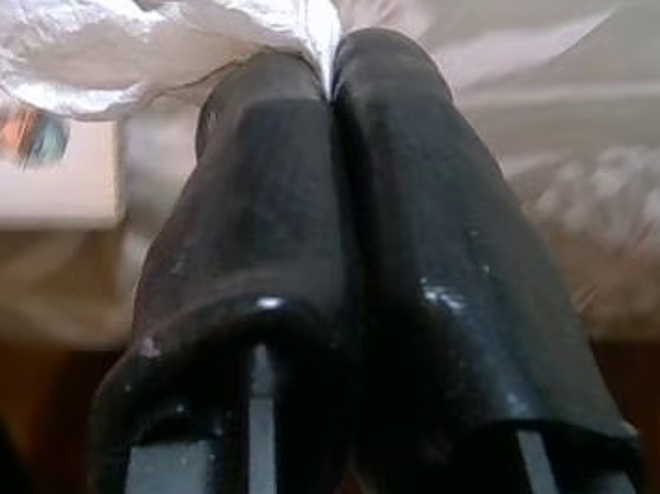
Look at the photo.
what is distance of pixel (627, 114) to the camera I'd say 243 mm.
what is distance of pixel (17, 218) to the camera I'd say 230 mm.
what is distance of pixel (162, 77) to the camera I'd say 98 mm.
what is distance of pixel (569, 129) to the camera I'd say 244 mm.
